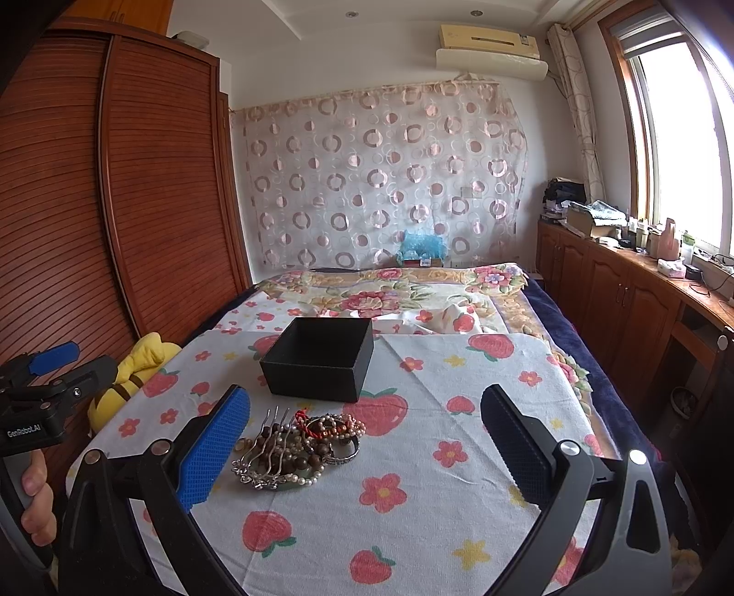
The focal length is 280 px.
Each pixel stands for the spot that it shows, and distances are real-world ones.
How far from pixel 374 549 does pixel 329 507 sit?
6.0 cm

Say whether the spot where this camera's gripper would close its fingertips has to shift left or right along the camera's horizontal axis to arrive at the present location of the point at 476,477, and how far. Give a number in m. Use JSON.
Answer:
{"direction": "right", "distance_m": 0.107}

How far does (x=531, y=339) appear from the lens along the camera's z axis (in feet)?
1.382

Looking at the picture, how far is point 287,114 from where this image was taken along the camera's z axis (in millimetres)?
1813

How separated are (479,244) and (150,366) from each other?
217.4 centimetres

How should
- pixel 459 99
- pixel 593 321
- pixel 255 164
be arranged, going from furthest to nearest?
1. pixel 255 164
2. pixel 459 99
3. pixel 593 321

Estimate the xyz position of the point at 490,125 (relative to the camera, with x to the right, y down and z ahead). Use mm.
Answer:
(933, -1381, 1638)

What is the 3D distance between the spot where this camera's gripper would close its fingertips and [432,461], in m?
0.184

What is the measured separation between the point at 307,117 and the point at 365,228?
1.040m

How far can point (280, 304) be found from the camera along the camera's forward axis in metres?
1.263

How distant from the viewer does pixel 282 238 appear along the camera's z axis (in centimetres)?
228.1

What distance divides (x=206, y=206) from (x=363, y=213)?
1263 millimetres

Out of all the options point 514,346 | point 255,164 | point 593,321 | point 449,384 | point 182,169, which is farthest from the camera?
point 255,164

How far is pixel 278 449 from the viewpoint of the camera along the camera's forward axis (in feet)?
0.852

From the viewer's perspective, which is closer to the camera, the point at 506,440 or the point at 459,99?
the point at 506,440

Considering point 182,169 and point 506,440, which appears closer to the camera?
point 506,440

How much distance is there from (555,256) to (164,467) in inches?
86.67

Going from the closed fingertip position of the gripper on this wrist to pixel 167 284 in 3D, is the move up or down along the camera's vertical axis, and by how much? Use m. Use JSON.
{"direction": "up", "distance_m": 0.137}

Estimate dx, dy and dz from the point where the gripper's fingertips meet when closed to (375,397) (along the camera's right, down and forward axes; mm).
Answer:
(12, 77, 223)

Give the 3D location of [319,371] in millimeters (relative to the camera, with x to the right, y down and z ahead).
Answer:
(-55, 74, 330)

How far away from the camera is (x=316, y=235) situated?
2236 millimetres

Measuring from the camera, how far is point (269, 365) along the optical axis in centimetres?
34.2

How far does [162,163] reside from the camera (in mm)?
797

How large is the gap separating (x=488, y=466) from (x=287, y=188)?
2.308 m

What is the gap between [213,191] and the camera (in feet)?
3.816

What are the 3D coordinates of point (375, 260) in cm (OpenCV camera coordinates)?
(8.0, -39.5, 226.9)

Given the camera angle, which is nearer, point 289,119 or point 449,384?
point 449,384
